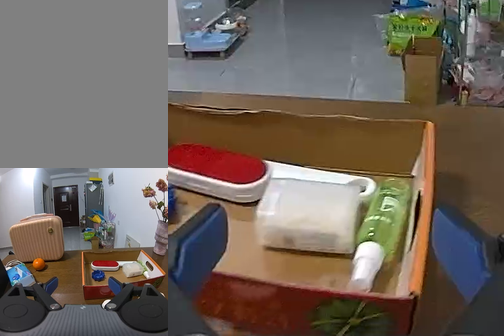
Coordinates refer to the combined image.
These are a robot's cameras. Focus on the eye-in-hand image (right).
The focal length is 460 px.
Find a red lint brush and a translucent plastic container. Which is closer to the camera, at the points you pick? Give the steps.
Red lint brush: at (215, 172), depth ~ 45.3 cm
Translucent plastic container: at (309, 215), depth ~ 38.0 cm
Depths: 38.0 < 45.3
Closer to the camera: translucent plastic container
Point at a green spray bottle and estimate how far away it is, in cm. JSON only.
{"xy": [383, 224], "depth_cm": 37.5}
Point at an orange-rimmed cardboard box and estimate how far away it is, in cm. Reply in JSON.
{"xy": [426, 184], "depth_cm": 36.0}
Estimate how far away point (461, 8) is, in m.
2.231
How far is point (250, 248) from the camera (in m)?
0.391
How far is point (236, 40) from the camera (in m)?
3.258
